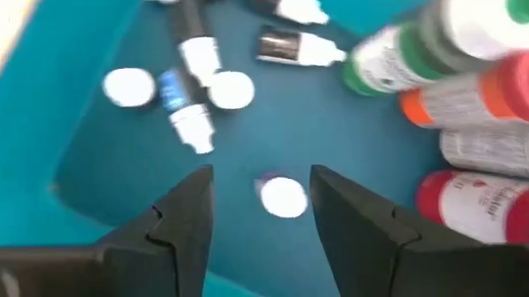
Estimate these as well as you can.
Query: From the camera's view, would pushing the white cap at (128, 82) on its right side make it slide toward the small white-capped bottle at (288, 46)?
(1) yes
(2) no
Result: 2
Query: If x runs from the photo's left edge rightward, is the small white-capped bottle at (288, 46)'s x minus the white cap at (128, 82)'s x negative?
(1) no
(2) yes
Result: 1
